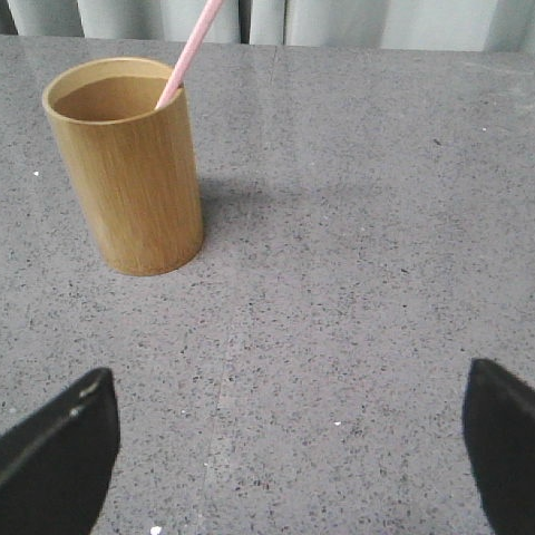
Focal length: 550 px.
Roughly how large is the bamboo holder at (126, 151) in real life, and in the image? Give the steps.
Actual size ~ 14.6 cm
Opposite edges: (100, 60), (175, 267)
Size in pixels = sqrt((175 - 100)**2 + (267 - 60)**2) = 220 px
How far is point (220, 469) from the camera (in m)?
0.300
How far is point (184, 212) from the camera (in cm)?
37.3
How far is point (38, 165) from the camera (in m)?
0.490
